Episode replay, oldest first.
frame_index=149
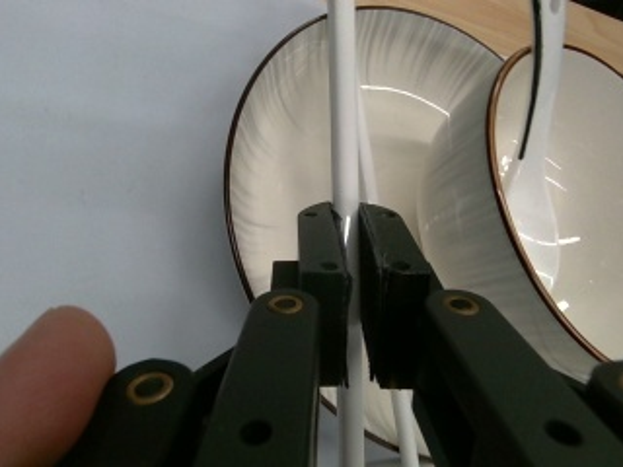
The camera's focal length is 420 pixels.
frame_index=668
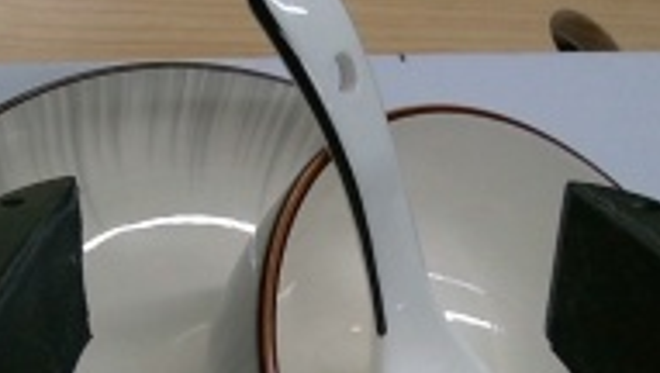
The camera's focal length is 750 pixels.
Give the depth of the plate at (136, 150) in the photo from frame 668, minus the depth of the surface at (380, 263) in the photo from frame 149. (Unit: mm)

97 mm.

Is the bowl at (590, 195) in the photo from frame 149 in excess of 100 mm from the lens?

Yes.

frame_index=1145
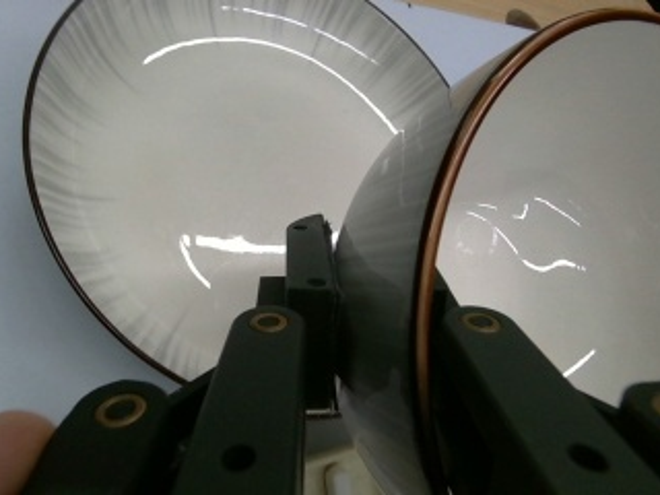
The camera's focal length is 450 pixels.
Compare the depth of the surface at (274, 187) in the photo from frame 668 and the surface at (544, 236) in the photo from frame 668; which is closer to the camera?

The surface at (544, 236) in the photo from frame 668.

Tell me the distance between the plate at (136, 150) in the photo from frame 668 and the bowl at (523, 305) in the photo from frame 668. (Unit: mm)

98 mm.

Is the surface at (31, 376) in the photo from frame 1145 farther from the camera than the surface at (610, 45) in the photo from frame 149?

No.

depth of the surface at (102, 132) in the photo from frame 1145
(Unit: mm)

149 mm.

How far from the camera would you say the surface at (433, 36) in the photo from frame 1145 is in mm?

273 mm.

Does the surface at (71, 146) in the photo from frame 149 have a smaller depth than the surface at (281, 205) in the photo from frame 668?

No.

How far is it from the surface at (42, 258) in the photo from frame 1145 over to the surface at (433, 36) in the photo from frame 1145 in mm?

244 mm.

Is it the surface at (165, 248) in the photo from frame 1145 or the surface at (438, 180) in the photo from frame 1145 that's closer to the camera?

The surface at (438, 180) in the photo from frame 1145.

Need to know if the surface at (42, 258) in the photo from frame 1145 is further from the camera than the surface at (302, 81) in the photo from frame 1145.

No.

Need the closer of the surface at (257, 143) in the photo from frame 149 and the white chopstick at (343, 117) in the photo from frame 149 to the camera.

The white chopstick at (343, 117) in the photo from frame 149.

